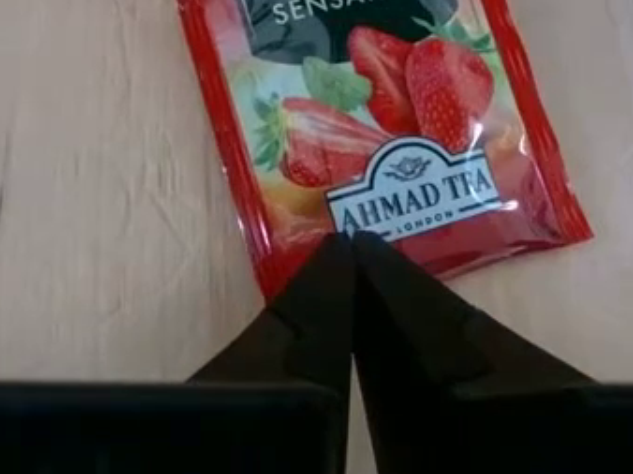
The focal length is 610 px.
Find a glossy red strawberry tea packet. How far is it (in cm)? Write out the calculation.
Position in the image: (379, 122)
Edge pixels: (217, 138), (523, 49)
Size in pixels = sqrt((523 - 217)^2 + (138 - 49)^2) = 319 px
Physical size ≈ 5.4 cm
Distance from the camera = focal length * physical size / size in pixels = 610 * 5.4 / 319 = 10.3 cm
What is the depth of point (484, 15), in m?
0.104
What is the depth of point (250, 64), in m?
0.096
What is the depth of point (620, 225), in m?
0.097
